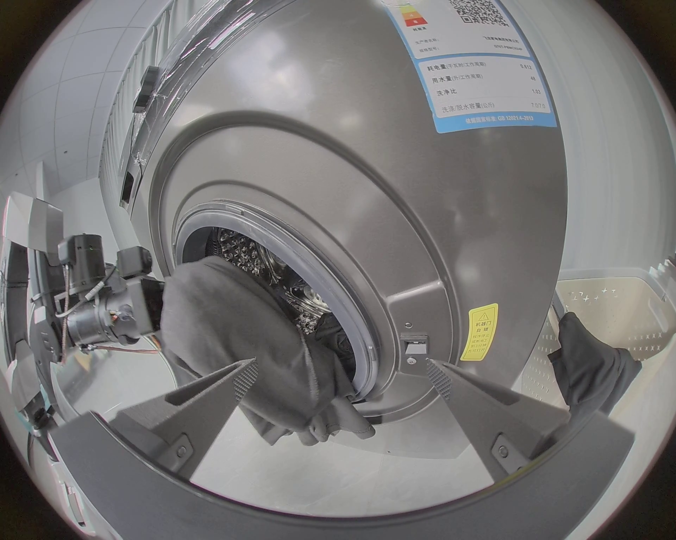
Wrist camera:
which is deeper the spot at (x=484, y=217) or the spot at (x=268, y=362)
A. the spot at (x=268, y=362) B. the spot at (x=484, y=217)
A.
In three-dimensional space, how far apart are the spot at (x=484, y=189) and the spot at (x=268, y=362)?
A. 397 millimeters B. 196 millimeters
B.
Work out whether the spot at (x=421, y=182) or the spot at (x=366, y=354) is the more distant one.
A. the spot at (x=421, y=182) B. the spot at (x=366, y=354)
B.
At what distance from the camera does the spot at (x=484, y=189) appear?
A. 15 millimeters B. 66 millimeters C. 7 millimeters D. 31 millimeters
B.
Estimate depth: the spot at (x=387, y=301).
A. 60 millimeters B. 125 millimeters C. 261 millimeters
B.
